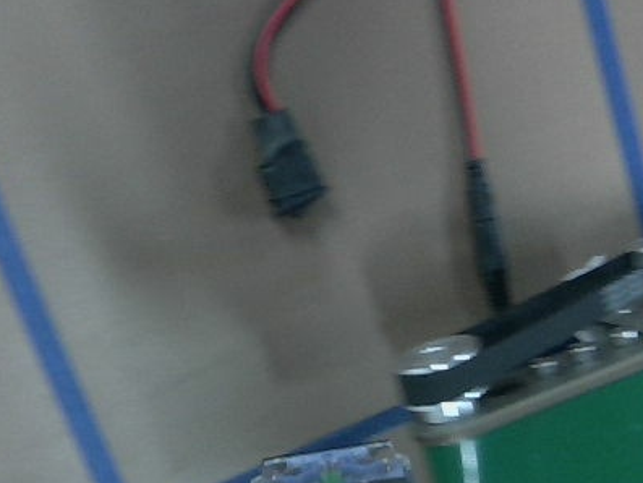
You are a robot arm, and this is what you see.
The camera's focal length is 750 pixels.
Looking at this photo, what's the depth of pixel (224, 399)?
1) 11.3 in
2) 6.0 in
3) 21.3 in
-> 1
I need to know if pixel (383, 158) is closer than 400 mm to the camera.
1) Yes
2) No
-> 1
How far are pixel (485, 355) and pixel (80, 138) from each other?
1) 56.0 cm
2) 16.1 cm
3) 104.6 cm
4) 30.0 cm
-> 2
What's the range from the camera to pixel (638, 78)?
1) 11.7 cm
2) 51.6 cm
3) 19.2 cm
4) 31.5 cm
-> 4
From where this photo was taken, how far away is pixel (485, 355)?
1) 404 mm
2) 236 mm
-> 2
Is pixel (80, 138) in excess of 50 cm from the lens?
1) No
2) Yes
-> 1
